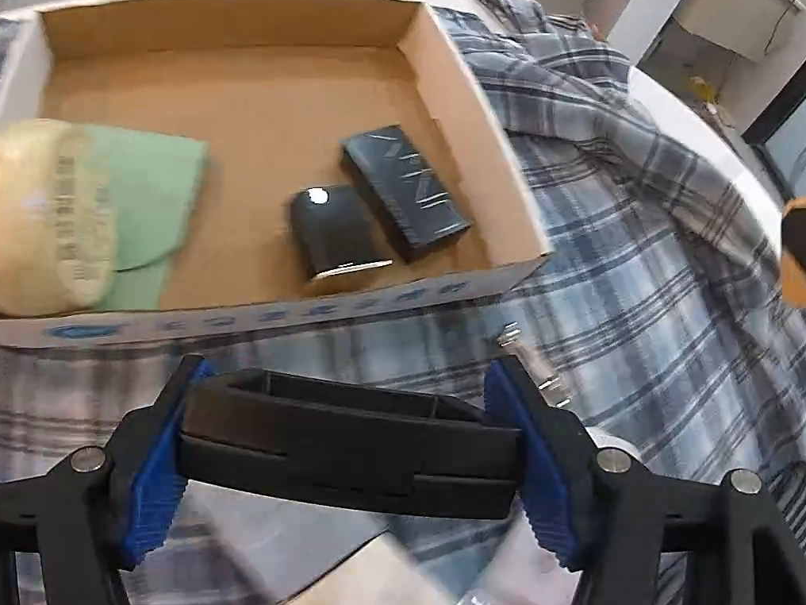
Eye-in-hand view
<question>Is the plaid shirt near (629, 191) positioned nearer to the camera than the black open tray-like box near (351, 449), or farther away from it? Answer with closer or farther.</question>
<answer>Farther.</answer>
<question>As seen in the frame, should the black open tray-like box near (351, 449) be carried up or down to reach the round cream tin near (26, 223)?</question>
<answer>Up.</answer>
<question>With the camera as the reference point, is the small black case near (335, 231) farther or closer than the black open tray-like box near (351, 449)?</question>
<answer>Farther.</answer>
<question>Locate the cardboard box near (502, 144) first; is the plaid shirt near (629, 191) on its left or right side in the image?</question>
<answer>Right.</answer>
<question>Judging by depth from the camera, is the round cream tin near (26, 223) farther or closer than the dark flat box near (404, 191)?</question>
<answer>Closer.</answer>
